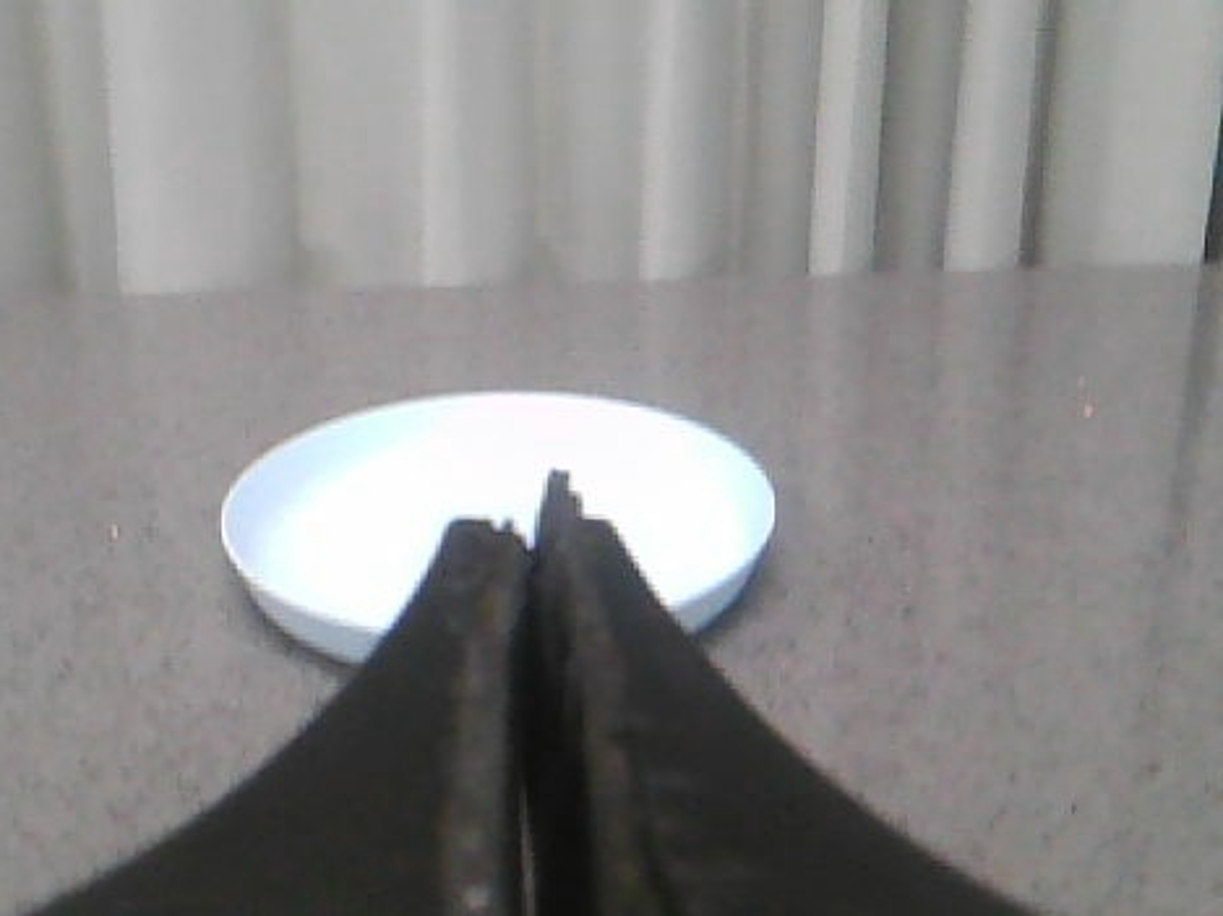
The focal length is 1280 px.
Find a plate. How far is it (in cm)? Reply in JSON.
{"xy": [335, 520], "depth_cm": 45.5}
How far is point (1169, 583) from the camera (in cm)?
40.8
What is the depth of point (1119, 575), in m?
0.413
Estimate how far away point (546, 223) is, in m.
0.777
